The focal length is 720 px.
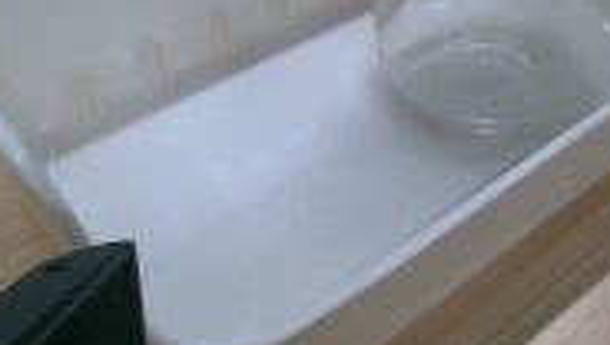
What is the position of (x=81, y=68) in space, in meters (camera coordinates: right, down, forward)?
(-0.067, -0.032, 0.234)

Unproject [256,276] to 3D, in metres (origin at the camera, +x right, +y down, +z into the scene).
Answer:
(-0.013, 0.029, 0.202)

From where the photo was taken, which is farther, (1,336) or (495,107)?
(495,107)

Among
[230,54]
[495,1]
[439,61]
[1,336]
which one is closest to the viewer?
[1,336]

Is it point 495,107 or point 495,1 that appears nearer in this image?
point 495,1

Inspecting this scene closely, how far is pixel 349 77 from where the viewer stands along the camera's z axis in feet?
0.843

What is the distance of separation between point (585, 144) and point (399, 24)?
0.067 m

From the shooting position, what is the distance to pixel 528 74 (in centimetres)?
19.8

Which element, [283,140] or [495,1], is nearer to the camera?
[495,1]

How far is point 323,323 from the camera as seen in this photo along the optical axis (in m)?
0.136

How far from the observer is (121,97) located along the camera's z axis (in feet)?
0.799

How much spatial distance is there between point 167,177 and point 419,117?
0.276ft

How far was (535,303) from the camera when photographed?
192mm

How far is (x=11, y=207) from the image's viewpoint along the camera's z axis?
0.227 m

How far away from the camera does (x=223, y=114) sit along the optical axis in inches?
9.72

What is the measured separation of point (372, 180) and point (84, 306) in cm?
15.2

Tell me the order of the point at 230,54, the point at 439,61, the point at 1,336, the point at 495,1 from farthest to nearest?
the point at 230,54 > the point at 439,61 > the point at 495,1 > the point at 1,336

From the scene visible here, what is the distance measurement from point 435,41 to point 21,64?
12.0 centimetres

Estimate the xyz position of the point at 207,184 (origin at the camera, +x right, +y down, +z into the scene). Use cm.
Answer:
(-2.9, 0.4, 22.7)

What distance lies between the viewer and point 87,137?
240 mm

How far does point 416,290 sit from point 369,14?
0.488 feet

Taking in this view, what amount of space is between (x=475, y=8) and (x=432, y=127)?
0.060 meters

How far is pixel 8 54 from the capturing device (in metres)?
0.218
